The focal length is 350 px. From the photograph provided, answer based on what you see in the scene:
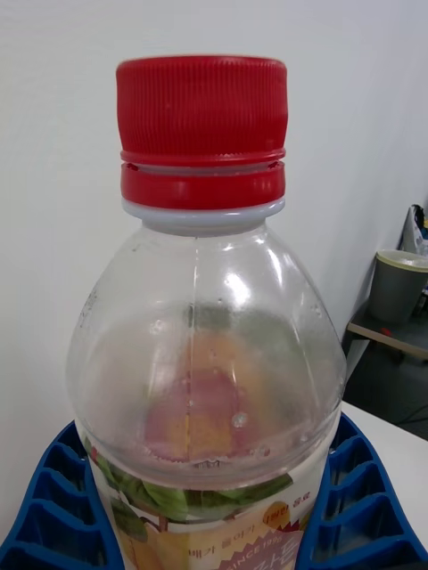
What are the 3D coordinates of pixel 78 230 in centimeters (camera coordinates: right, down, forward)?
(-8.2, -3.5, 21.5)

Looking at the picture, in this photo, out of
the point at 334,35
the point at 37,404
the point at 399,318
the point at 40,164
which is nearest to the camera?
the point at 40,164

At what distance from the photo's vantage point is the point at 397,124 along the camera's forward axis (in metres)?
0.890

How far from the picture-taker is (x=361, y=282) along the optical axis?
1234 millimetres

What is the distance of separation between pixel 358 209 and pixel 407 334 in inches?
26.55

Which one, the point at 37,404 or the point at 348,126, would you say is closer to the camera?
the point at 37,404

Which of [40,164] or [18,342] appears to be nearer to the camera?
[40,164]

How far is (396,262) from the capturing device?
49.70 inches

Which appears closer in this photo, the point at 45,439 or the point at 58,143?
the point at 58,143

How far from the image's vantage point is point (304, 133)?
443 millimetres

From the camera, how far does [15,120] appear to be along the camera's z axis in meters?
0.167

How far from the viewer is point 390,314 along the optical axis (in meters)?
1.332

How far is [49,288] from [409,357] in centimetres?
276.1

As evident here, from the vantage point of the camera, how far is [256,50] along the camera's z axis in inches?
12.08

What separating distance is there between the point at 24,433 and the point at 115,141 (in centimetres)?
19.7

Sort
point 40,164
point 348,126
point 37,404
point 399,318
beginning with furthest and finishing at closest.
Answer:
point 399,318
point 348,126
point 37,404
point 40,164

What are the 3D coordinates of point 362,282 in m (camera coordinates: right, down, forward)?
(0.538, -0.014, 1.254)

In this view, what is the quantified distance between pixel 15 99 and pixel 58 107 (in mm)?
22

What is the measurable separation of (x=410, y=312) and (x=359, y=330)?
23.5cm

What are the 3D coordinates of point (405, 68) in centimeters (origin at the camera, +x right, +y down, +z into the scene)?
(43.0, -48.9, 77.5)

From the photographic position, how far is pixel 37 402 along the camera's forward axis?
0.229 m

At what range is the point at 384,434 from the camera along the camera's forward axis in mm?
628

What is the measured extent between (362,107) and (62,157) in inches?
23.24
